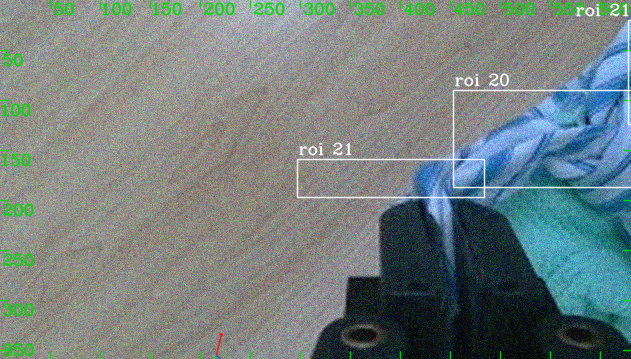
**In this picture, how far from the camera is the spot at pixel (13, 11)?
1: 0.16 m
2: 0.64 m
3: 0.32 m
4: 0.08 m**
3: 0.32 m

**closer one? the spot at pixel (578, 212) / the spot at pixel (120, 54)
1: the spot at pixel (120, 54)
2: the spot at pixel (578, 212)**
2: the spot at pixel (578, 212)

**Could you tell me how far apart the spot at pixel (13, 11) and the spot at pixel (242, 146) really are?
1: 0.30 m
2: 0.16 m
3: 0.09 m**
2: 0.16 m

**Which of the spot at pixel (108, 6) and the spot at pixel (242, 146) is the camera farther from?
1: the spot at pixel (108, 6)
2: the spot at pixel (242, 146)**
1: the spot at pixel (108, 6)

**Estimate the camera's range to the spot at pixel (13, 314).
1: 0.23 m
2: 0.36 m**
1: 0.23 m

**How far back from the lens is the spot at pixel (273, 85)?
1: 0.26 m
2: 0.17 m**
1: 0.26 m

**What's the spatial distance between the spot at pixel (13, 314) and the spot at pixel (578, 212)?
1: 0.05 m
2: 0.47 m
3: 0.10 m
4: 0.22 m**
4: 0.22 m

